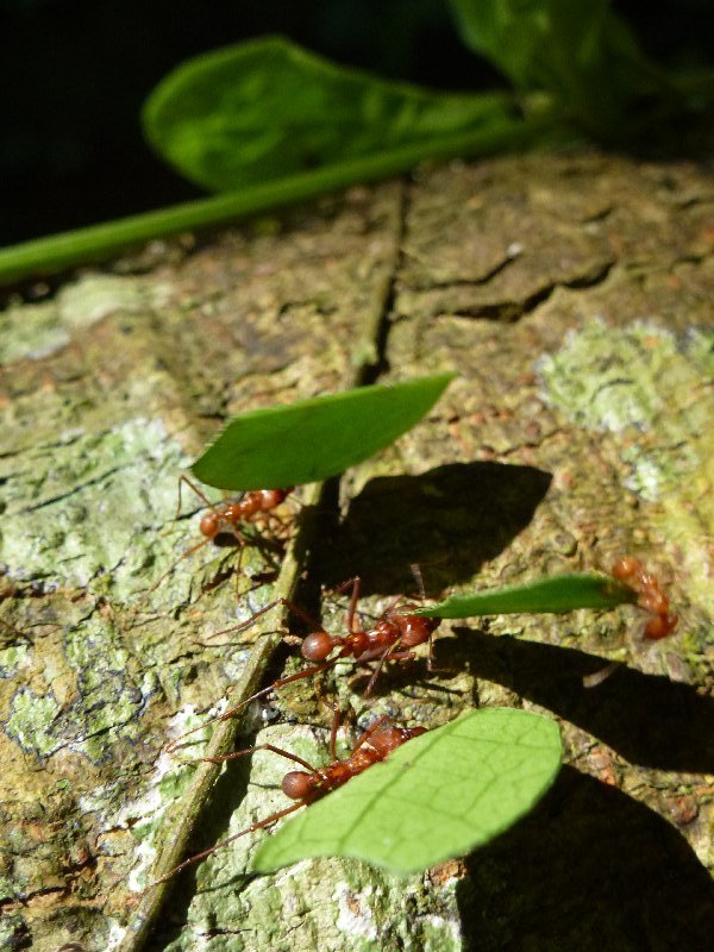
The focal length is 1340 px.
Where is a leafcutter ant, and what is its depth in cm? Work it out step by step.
Location: (313, 775)
Edges: (146, 887), (425, 727)
Span in pixels = √((425 - 146)² + (887 - 727)²) = 322 px
Actual span ≈ 1.5 cm
Depth = focal length · actual span / span in pixels = 1340 · 1.5 / 322 = 6.2 cm
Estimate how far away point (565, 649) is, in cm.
6.5
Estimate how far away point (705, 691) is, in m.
0.065
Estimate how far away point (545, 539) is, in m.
0.070
